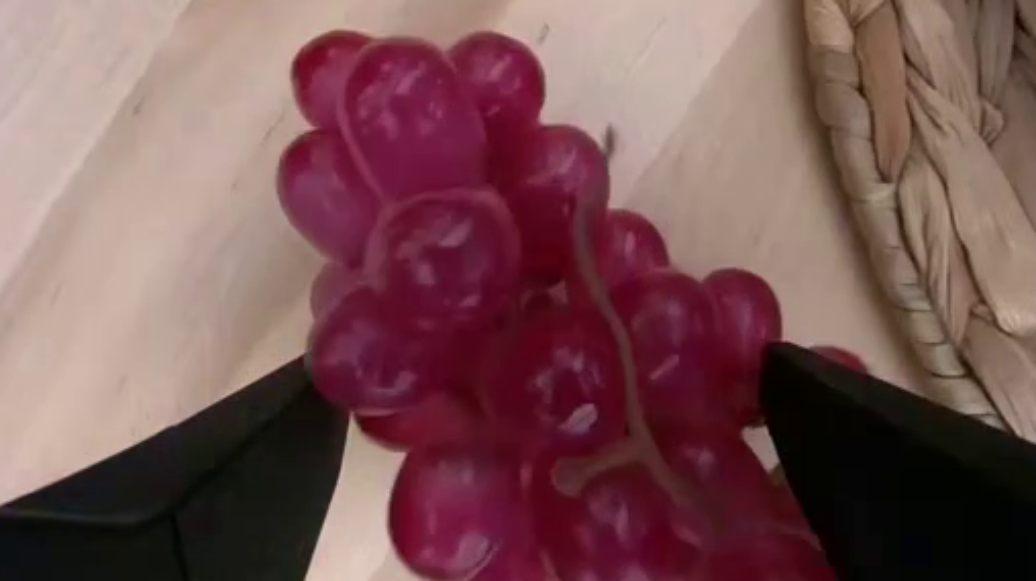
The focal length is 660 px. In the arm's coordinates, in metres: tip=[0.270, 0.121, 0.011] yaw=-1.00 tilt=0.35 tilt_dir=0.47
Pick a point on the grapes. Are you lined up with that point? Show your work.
Grapes: pixel (537, 390)
Spot straight below the gripper: (566, 364)
Offset right in the picture ≈ -0.008 m
Offset up in the picture ≈ 0.002 m
Picture right, in the arm's axes = (cos(yaw), sin(yaw)) = (cos(-1.00), sin(-1.00)) = (0.540, -0.841)
Picture up, in the arm's axes = (-sin(yaw), cos(yaw)) = (0.841, 0.540)
Move = offset right × picture right + offset up × picture up = -0.008 × (0.540, -0.841) + 0.002 × (0.841, 0.540) = (-0.003, 0.008) m
Target = tip + move = (0.270, 0.121) + (-0.003, 0.008) = (0.267, 0.129) m
Length of the move = √((-0.003)² + 0.008²) = 0.009 m
Lined up (within 0.02 m)? 0.009 < 0.02, so yes
